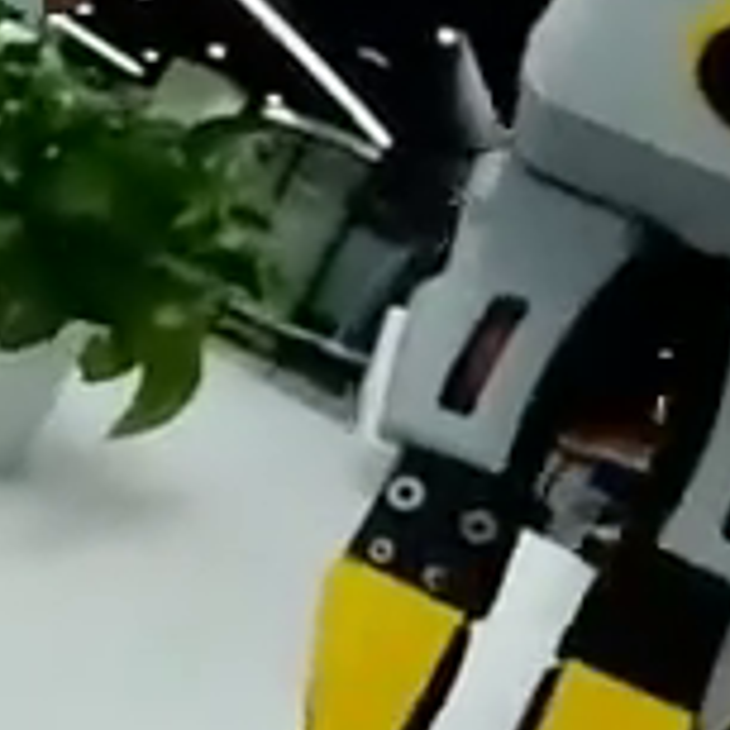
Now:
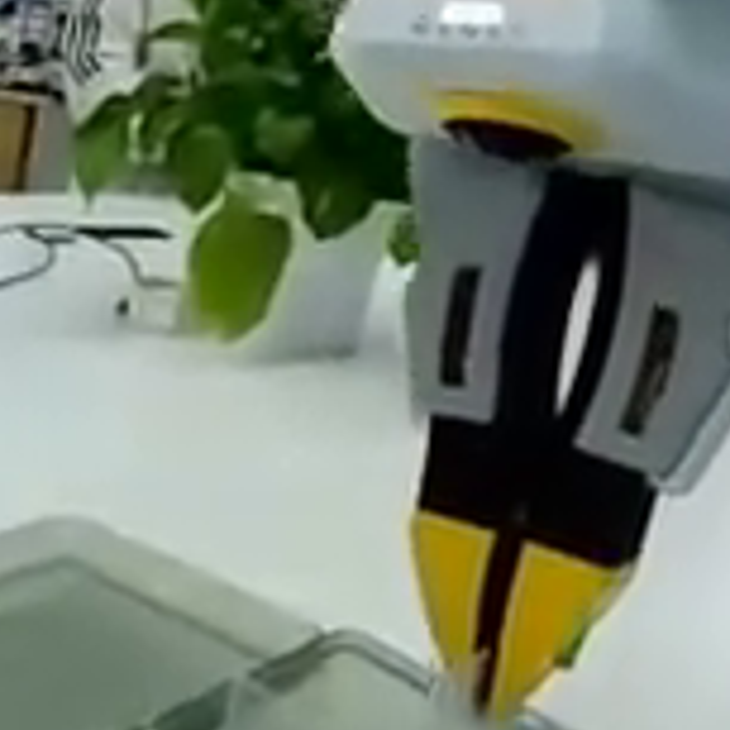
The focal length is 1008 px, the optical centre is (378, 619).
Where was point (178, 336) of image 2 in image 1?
out of view
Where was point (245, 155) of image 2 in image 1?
out of view
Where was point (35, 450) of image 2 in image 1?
out of view
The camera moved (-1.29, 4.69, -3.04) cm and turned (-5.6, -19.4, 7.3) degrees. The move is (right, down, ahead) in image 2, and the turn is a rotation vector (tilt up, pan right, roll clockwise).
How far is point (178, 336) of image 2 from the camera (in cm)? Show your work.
Same point in image 1: out of view, so can't triangulate
Depth ≈ 69.9 cm
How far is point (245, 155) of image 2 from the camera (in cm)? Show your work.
Same point in image 1: out of view, so can't triangulate
Depth ≈ 61.9 cm
